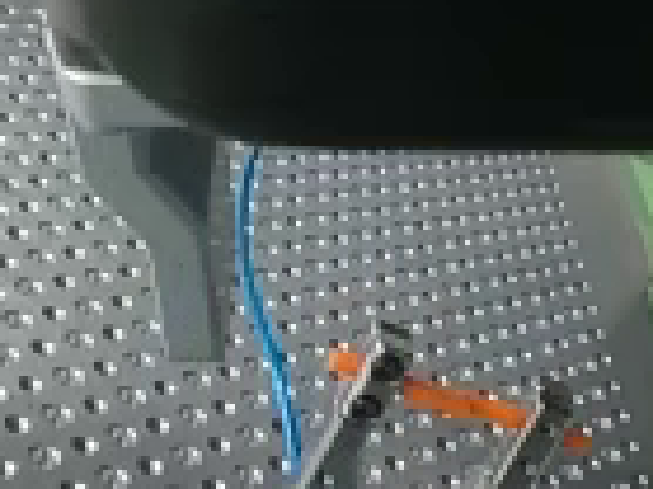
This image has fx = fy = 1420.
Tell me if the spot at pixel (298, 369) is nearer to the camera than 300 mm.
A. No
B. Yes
A
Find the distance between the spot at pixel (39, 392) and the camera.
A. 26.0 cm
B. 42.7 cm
B
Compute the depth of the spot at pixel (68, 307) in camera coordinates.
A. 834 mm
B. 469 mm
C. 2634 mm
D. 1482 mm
B
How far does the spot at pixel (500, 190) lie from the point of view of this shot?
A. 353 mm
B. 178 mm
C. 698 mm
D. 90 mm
C
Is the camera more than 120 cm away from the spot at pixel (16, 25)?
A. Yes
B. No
B
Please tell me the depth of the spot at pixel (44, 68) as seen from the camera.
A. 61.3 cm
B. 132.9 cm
A
